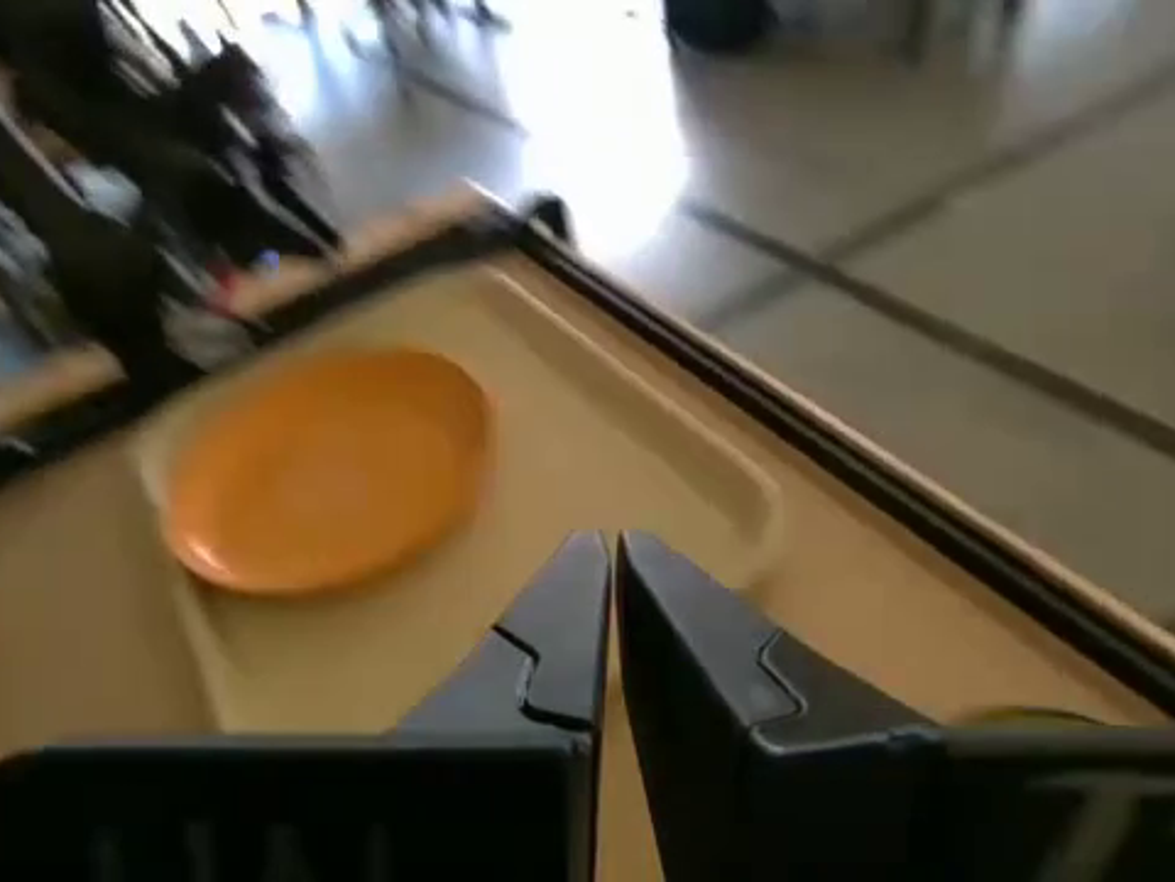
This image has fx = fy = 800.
- Is the plate small enough across to fit a 10 cm opening?
[a] Yes [b] No
- b
